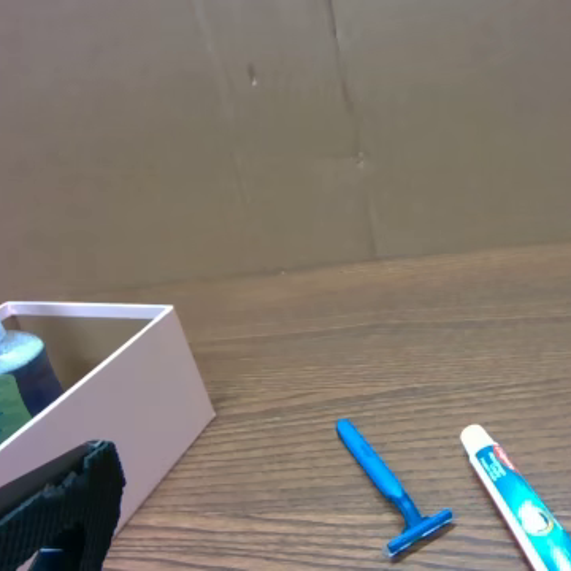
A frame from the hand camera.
The forward distance from the fingertips along the tool axis to the toothpaste tube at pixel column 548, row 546 is ten centimetres.
Your fingertips get to the blue razor if you move the hand three centimetres right, seventeen centimetres down and thirteen centimetres forward.
To line up with the toothpaste tube, the gripper must shift right.
